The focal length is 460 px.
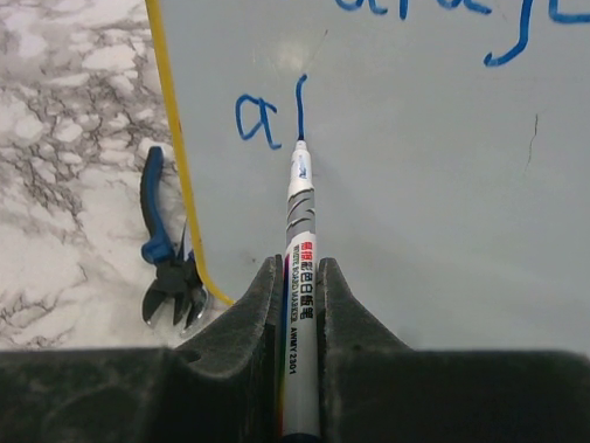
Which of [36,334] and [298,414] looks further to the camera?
[36,334]

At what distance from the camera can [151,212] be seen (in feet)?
1.08

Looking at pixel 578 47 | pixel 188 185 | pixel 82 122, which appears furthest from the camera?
pixel 82 122

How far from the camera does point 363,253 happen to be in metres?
0.22

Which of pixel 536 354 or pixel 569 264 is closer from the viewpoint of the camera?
pixel 536 354

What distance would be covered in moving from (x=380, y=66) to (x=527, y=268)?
4.13 inches

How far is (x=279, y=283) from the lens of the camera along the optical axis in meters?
0.12

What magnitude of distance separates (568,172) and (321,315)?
0.12 meters

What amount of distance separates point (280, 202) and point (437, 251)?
0.08 meters

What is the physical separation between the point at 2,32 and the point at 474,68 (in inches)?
21.66

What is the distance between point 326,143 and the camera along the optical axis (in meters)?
0.19

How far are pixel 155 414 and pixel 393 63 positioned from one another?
148 mm

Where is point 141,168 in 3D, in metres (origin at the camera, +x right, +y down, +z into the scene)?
(-0.123, -0.043, 0.378)

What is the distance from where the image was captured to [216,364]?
7.1cm

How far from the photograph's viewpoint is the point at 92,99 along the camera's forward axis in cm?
43.2

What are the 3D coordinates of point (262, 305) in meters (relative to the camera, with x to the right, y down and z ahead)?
(-0.007, 0.019, 0.106)

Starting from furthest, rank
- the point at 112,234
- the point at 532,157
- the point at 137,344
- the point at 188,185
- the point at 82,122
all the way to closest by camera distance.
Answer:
the point at 82,122
the point at 112,234
the point at 137,344
the point at 188,185
the point at 532,157

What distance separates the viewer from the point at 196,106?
20.7 centimetres

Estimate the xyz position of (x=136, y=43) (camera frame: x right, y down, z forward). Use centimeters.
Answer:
(-16.0, -18.0, 46.7)

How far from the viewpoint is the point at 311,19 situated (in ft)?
0.54

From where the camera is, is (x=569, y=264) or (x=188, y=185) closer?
(x=569, y=264)

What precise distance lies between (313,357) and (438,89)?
0.11m

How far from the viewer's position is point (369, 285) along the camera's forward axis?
23.0 cm
